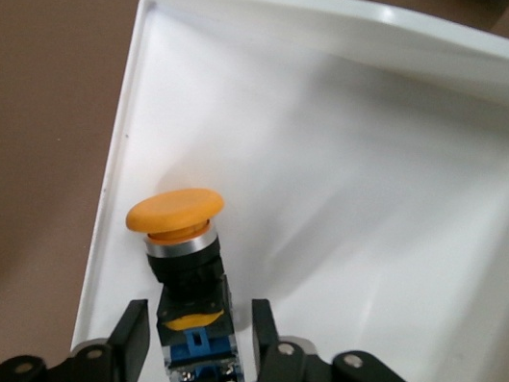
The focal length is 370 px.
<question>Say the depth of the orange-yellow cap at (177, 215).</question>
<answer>That's 0.145 m.</answer>
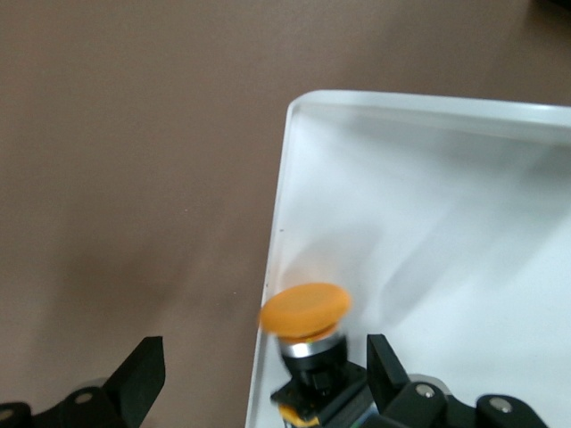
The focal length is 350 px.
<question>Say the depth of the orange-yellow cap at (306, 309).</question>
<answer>That's 0.155 m.</answer>
